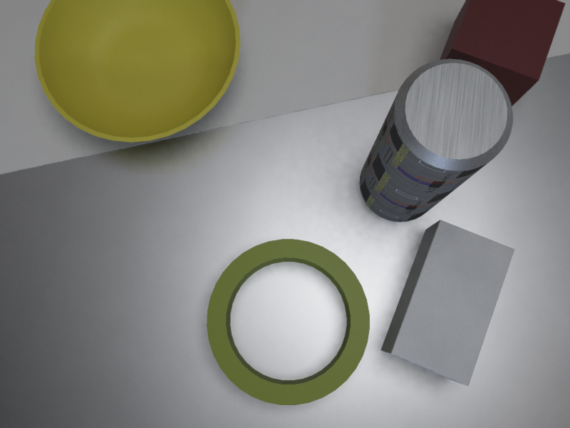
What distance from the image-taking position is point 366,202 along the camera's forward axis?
36.2 centimetres

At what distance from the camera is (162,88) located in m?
0.381

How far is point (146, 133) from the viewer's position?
0.355m

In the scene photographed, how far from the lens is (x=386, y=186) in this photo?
0.302m

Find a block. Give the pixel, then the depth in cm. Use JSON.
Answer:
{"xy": [506, 39], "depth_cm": 33.1}

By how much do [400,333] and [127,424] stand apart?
18.0 centimetres

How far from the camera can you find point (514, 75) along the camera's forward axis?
0.330 metres

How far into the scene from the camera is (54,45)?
36.7 cm

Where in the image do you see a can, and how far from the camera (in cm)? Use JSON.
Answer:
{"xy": [434, 138], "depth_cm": 23.7}

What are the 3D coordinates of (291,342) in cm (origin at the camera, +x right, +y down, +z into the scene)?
(0.4, 8.3, 35.2)

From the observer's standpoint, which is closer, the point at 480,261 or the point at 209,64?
the point at 480,261

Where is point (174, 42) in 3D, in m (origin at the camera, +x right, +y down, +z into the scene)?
(-0.079, -0.122, 0.388)

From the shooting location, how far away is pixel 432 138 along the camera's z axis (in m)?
0.237

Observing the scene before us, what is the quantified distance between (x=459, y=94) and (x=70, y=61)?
26.7cm

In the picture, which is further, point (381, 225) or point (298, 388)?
point (381, 225)

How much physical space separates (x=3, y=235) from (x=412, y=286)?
0.892 feet

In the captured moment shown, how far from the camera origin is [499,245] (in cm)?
32.5

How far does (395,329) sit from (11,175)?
27.7cm

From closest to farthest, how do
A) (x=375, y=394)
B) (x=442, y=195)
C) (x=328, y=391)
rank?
1. (x=442, y=195)
2. (x=328, y=391)
3. (x=375, y=394)
